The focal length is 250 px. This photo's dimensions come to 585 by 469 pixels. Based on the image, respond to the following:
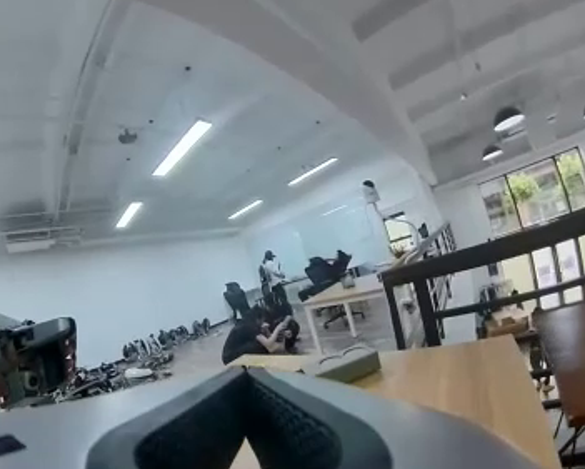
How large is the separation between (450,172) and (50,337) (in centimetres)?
806.5

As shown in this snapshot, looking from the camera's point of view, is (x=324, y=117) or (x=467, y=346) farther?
(x=324, y=117)

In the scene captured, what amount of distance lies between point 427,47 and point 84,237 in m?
7.10

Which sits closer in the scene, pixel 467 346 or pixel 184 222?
pixel 467 346

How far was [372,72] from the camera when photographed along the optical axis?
3.43 metres

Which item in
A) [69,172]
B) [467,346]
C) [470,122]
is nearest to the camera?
[467,346]

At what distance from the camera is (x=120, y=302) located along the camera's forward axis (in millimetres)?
4576

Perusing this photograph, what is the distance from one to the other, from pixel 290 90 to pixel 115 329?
18.653 feet

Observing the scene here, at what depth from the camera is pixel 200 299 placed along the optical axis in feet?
20.12

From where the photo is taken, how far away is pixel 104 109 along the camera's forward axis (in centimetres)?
237.5

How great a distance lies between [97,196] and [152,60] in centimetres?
335.1

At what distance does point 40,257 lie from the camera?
352.4 cm

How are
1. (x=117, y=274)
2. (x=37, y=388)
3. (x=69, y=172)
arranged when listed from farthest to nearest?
(x=117, y=274) > (x=69, y=172) > (x=37, y=388)

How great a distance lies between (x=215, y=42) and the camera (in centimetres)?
223.5

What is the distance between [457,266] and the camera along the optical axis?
95.4cm

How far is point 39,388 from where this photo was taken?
0.746ft

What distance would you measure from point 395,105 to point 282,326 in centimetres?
413.9

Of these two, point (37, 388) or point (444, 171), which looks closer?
point (37, 388)

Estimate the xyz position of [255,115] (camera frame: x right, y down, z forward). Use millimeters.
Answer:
(-562, -1960, 3907)

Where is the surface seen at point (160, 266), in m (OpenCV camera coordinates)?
(-3.215, 0.772, 5.573)

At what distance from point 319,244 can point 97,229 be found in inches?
198.86

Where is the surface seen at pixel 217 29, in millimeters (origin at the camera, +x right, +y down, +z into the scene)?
(-276, -850, 841)

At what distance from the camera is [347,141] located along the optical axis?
563.2cm
